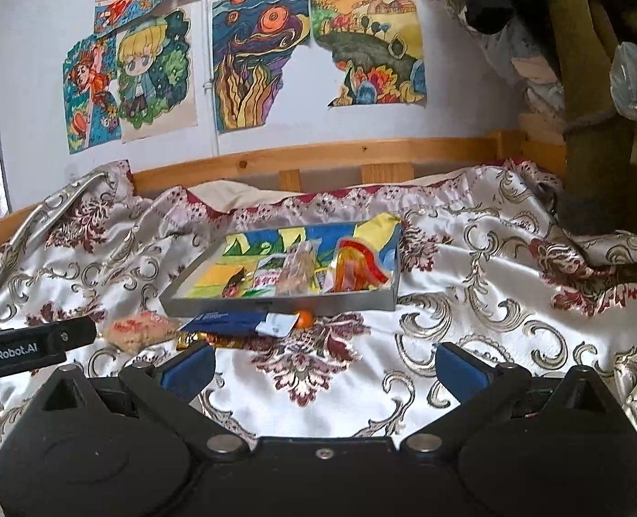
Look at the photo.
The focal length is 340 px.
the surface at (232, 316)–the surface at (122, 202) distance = 44.1 cm
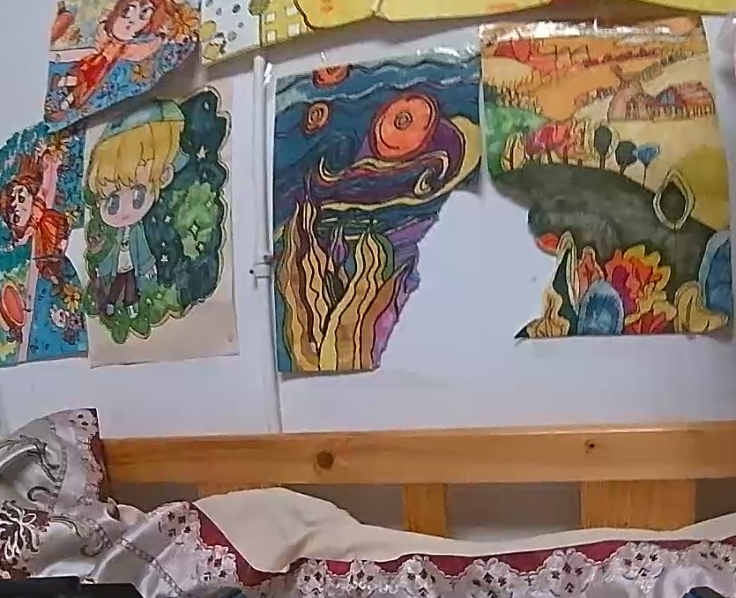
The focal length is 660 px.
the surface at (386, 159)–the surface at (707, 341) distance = 41.4 cm
